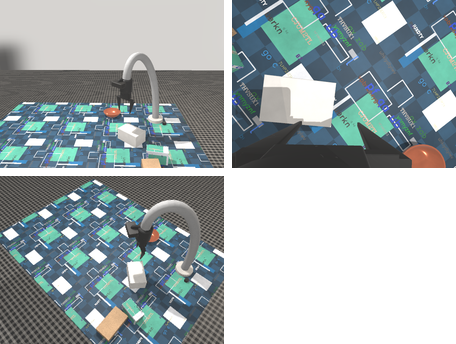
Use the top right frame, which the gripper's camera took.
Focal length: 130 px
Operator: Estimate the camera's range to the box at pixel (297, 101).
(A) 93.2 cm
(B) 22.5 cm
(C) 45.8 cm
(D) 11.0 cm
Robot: B
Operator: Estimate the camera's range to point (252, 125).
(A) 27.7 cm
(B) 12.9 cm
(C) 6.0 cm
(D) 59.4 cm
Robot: A
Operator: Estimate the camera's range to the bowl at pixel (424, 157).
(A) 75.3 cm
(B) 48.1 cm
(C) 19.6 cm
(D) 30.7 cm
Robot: D
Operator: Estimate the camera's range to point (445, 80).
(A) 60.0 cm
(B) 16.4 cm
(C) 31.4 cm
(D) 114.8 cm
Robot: C
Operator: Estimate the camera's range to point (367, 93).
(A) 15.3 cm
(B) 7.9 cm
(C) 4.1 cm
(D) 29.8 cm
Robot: D
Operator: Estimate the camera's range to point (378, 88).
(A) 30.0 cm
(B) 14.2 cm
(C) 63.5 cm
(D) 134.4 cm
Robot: A
